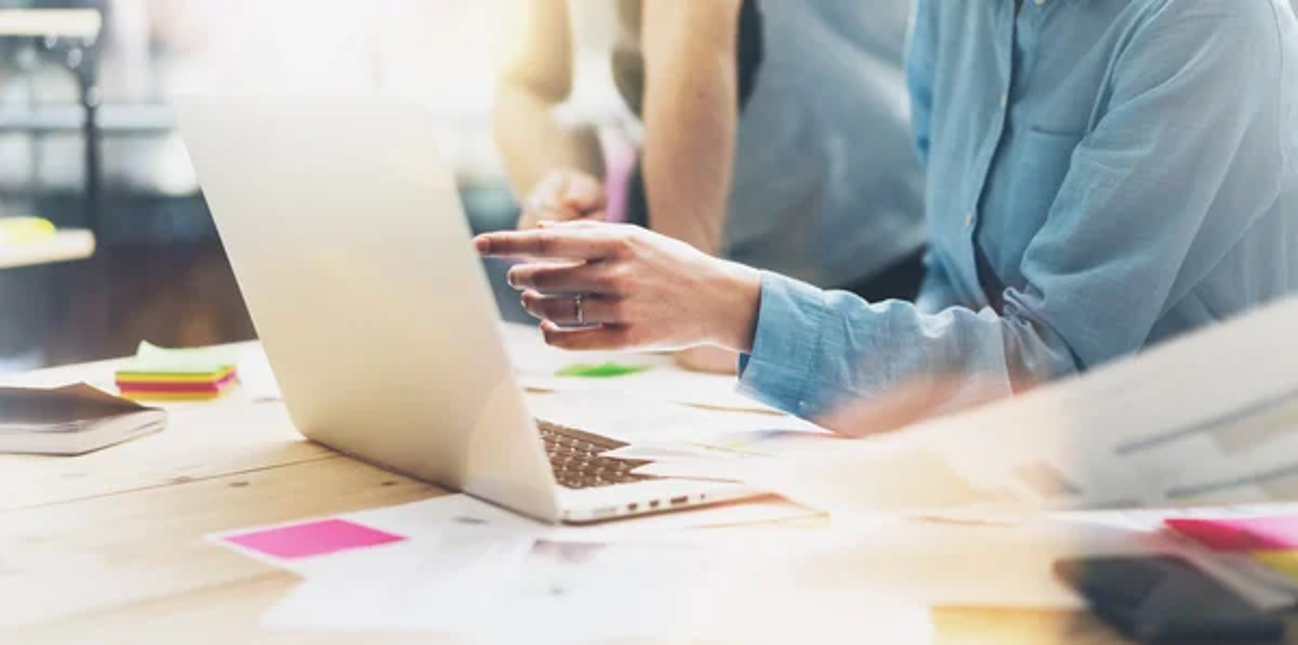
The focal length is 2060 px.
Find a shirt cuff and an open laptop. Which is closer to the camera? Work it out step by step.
Shirt cuff: pixel (784, 343), depth ≈ 126.8 cm
Open laptop: pixel (392, 306), depth ≈ 112.9 cm
Comparison: 112.9 < 126.8
Answer: open laptop
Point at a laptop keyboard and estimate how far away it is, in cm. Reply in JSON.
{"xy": [585, 457], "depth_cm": 120.8}
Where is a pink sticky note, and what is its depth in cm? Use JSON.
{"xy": [312, 540], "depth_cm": 107.4}
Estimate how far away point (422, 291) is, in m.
1.09
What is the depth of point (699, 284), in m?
1.22
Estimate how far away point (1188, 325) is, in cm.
137.2
